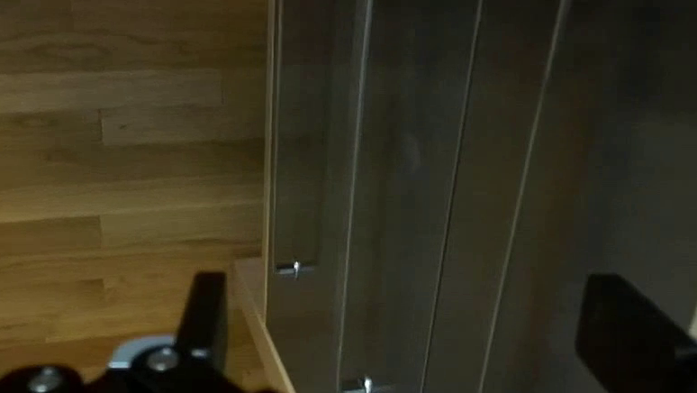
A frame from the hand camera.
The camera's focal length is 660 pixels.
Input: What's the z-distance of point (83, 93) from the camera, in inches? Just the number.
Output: 37.4
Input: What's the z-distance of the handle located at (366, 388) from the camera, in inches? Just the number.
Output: 23.2
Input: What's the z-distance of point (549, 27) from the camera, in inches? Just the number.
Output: 11.6
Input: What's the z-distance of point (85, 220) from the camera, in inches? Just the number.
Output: 40.3
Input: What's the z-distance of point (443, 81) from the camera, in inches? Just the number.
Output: 16.3
